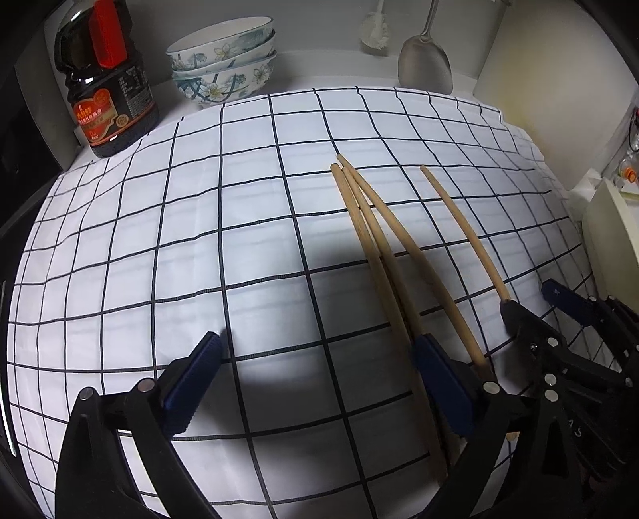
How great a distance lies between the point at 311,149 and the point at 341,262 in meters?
0.10

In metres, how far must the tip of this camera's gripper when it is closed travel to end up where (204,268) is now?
0.07

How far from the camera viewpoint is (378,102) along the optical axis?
0.695 feet

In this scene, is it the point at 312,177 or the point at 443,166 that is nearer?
the point at 312,177

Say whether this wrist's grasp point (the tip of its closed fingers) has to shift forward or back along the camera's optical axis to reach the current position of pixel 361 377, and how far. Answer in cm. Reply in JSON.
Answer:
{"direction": "back", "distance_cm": 1.9}

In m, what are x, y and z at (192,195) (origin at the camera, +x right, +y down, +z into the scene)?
(-0.093, -0.052, 0.157)

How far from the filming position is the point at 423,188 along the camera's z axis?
174 millimetres

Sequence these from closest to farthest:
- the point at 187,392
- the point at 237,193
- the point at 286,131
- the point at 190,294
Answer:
1. the point at 187,392
2. the point at 190,294
3. the point at 237,193
4. the point at 286,131

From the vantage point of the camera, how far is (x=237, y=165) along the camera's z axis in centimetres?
17.2

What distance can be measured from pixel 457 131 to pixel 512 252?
16.2 centimetres

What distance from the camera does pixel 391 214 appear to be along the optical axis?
0.508 ft

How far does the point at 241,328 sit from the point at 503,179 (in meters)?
0.28

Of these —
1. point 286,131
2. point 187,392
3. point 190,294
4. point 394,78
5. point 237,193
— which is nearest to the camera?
point 187,392

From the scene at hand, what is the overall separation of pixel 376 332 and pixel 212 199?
136 mm

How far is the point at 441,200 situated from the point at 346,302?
115 millimetres

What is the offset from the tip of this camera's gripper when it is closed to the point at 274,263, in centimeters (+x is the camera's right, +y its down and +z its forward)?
(-2.5, -3.7, 0.6)

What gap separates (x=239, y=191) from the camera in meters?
0.16

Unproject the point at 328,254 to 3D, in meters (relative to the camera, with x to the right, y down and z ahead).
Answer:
(0.005, -0.007, 0.141)

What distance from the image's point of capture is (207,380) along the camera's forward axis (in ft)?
0.28

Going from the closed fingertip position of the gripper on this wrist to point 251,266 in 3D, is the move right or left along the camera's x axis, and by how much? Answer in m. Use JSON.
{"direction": "left", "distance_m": 0.038}

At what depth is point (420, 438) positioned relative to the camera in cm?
9.6

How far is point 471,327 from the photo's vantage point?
0.410 ft

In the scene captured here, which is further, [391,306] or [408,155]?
[408,155]

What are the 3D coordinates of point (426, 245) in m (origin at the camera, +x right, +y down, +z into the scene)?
(0.070, -0.014, 0.149)

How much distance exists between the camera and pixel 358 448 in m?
0.09
